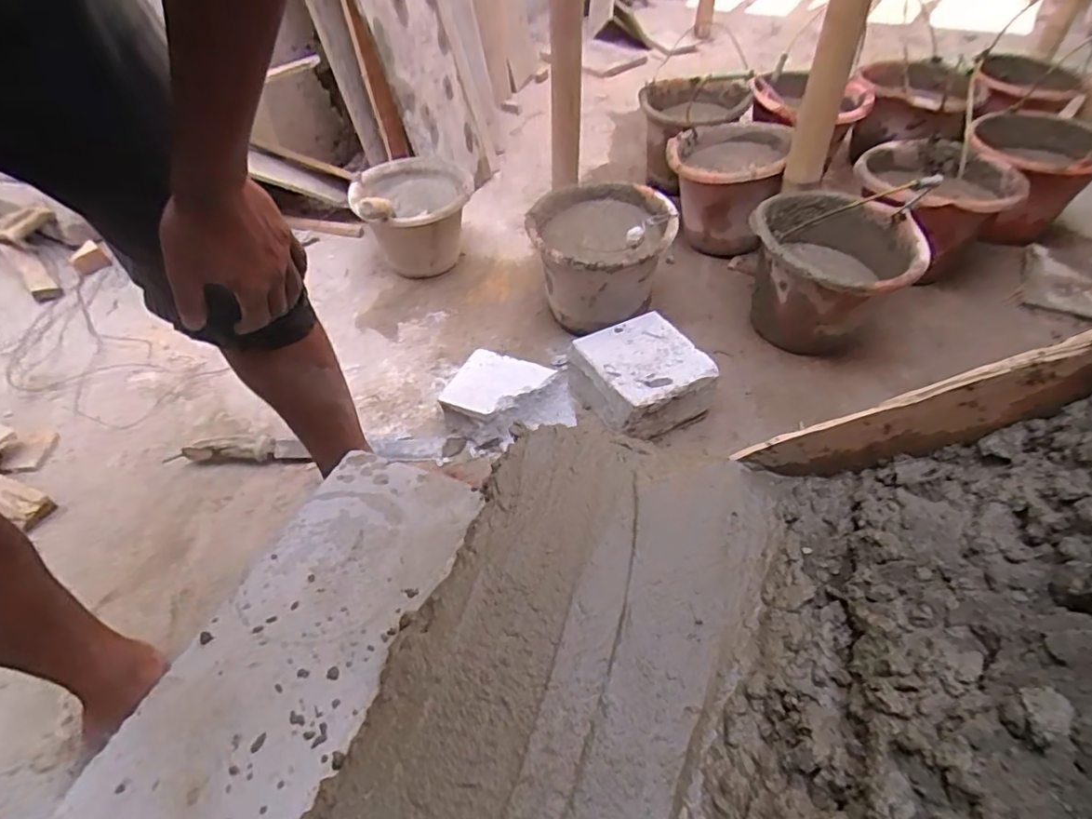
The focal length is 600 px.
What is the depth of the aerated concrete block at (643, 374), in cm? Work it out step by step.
Opposite edges: (582, 403), (709, 356)
Physical size ~ 23.0 cm
Size in pixels = sqrt((709 - 582)**2 + (403 - 356)**2) = 135 px
Depth = focal length * physical size / size in pixels = 600 * 23.0 / 135 = 102.2 cm
